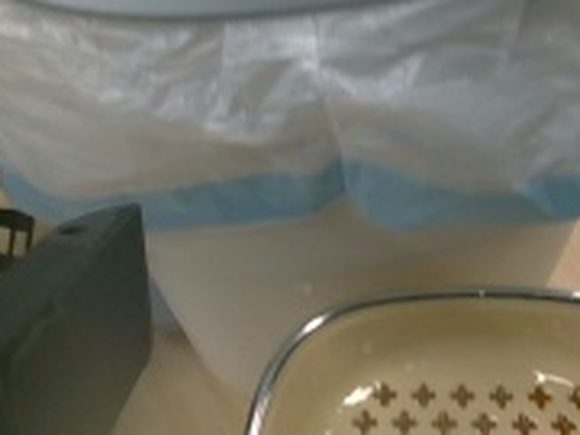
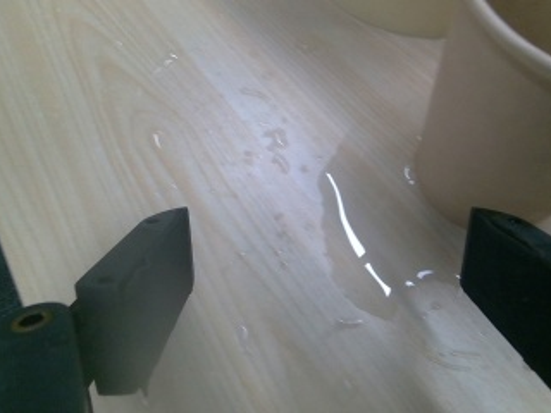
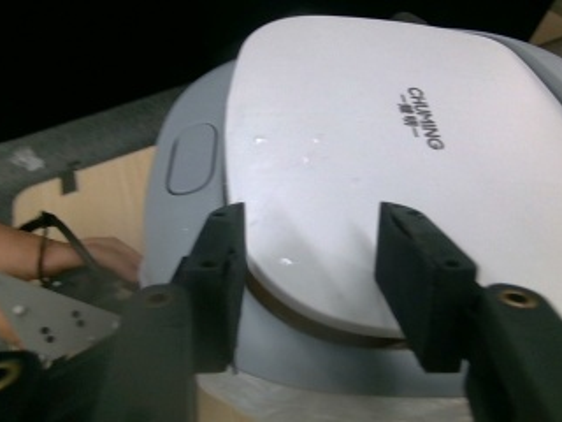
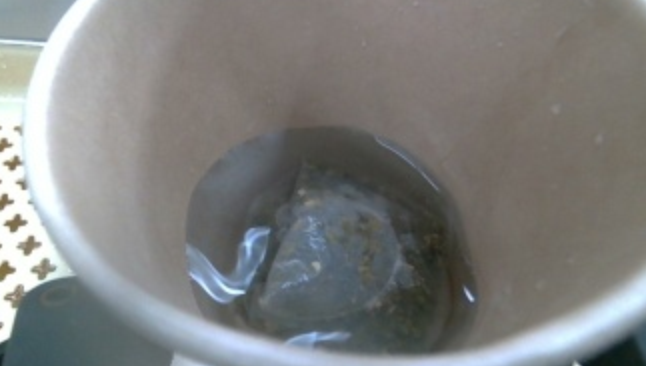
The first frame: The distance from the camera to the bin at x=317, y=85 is 137 millimeters.
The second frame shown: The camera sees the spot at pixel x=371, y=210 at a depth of 145 millimeters.
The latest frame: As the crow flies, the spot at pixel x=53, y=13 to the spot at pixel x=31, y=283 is 120 millimeters.
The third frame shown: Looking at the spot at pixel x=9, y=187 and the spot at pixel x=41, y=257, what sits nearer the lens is the spot at pixel x=41, y=257.
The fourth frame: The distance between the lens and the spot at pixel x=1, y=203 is 151 millimeters.
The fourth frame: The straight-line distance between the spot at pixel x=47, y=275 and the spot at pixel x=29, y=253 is 11 millimeters.
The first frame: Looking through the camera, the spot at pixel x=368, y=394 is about 230 millimeters away.
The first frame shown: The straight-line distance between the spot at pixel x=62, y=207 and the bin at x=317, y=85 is 89 millimeters.
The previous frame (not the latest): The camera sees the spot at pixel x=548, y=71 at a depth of 176 millimeters.
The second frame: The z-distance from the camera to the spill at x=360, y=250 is 140 millimeters.
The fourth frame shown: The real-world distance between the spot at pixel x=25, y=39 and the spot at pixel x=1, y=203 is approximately 70 millimeters.
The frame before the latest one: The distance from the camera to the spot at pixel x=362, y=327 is 99 millimeters.
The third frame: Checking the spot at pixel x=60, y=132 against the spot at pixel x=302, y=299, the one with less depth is the spot at pixel x=302, y=299.
